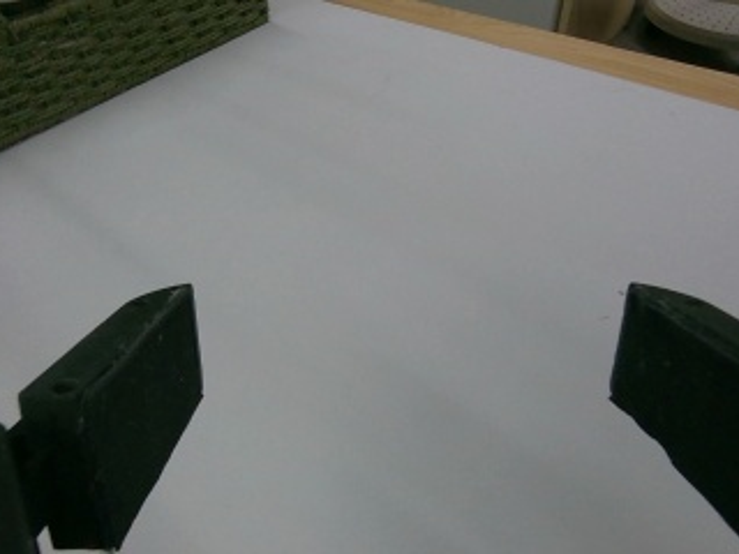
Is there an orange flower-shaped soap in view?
no
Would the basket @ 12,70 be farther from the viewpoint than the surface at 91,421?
yes
